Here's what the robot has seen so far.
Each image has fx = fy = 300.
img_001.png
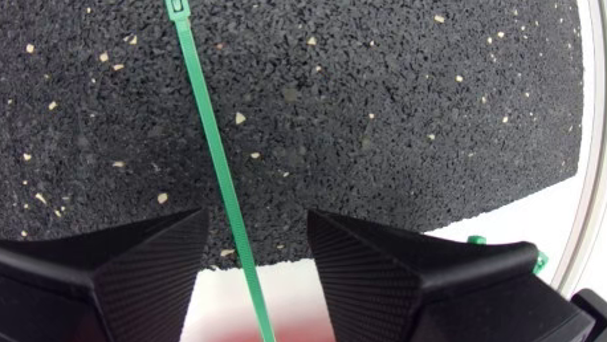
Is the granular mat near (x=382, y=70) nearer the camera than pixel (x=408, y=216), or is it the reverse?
The granular mat near (x=382, y=70)

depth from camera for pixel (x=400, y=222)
About 151 millimeters

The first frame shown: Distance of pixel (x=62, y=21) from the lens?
About 82 millimeters

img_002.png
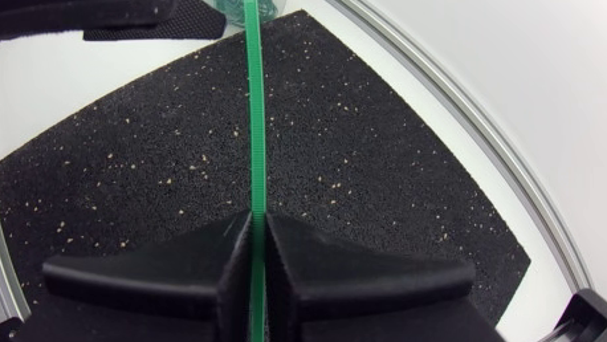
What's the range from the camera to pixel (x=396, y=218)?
About 364 millimeters

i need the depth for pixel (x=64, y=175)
About 286 millimeters

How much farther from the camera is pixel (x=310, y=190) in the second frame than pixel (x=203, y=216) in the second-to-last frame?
240 millimeters

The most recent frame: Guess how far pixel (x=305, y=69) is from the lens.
About 430 millimeters

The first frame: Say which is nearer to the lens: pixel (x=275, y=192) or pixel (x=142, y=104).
Pixel (x=142, y=104)

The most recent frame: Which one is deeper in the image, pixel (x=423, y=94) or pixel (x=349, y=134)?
Pixel (x=423, y=94)

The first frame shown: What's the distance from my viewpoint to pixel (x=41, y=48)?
About 82 millimeters

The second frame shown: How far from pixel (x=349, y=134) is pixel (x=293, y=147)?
About 81 millimeters

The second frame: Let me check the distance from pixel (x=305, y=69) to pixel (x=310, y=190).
About 188 millimeters

